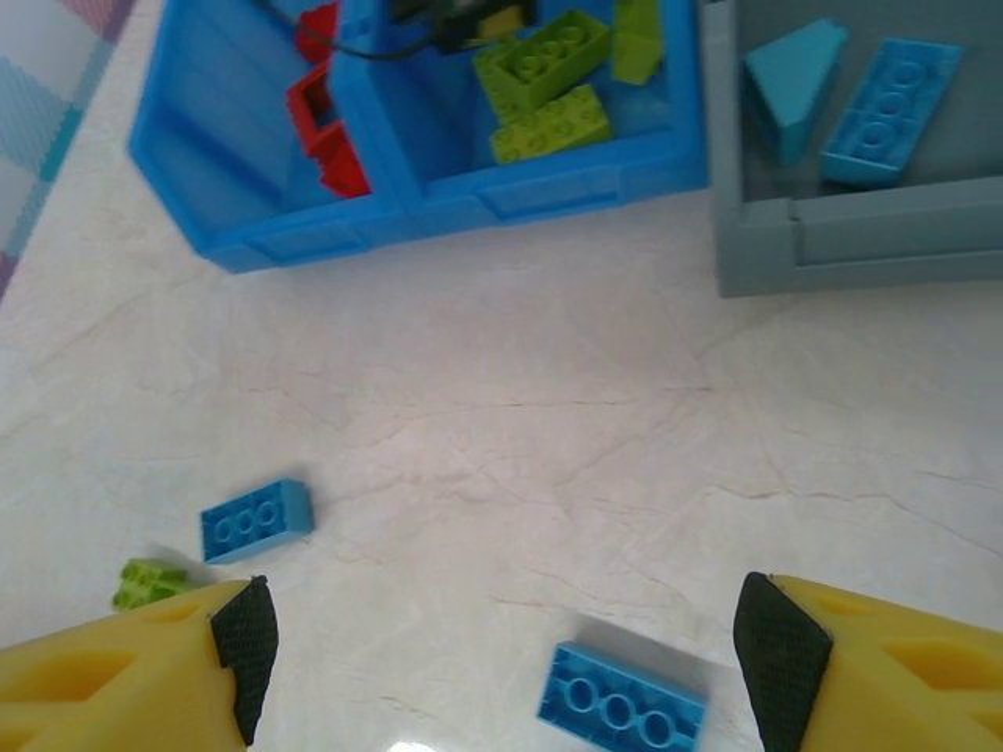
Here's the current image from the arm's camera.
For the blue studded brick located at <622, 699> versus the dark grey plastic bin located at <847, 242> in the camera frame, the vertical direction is down.
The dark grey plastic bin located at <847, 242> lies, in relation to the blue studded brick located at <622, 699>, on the right side of it in the image.
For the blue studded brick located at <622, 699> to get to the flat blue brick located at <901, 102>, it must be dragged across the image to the right.
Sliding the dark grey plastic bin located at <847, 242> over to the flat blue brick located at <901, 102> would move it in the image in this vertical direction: up.
